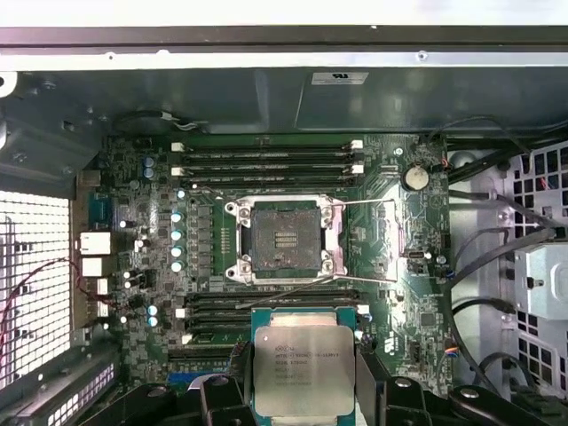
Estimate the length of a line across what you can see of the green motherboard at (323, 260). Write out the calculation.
Actual size ≈ 28.6 cm
Edges: (118, 260), (449, 261)
Size in pixels = sqrt((449 - 118)^2 + (261 - 260)^2) = 331 px
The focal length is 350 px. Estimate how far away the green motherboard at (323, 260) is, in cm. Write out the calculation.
Distance from the camera = focal length * actual size / size in pixels = 350 * 28.6 / 331 = 30.2 cm
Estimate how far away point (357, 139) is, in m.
0.307
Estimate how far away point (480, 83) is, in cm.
20.6
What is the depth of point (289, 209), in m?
0.303
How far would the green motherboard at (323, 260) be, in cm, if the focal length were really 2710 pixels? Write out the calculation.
Distance from the camera = focal length * actual size / size in pixels = 2710 * 28.6 / 331 = 234.2 cm
